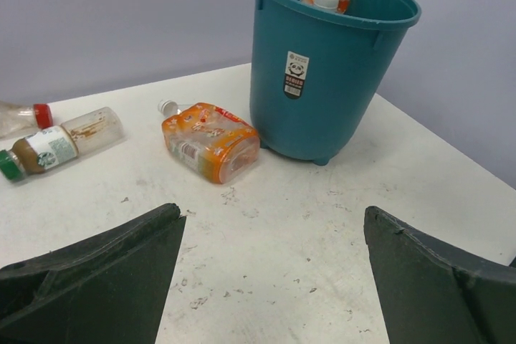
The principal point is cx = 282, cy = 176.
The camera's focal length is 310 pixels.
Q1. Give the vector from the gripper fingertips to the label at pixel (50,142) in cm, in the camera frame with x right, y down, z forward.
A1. -32.7, -6.4, 29.0

